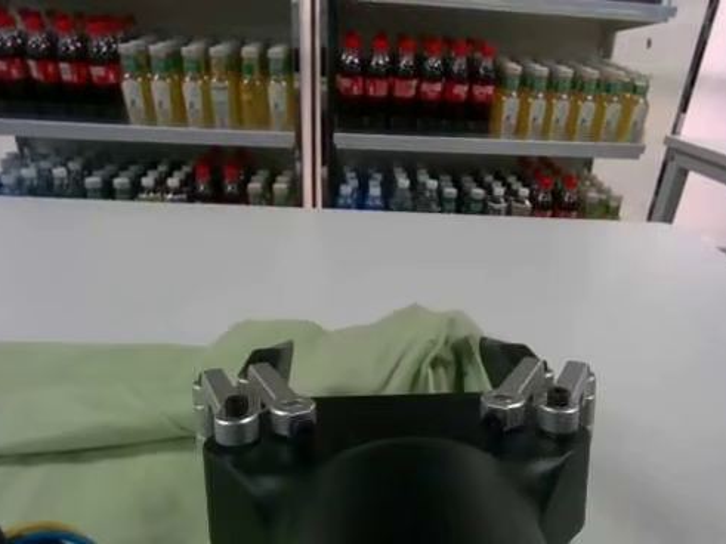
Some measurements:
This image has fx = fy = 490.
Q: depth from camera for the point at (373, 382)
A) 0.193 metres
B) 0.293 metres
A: B
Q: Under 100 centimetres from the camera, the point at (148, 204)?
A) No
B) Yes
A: B
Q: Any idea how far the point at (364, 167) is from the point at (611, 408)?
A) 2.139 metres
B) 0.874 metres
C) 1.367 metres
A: C
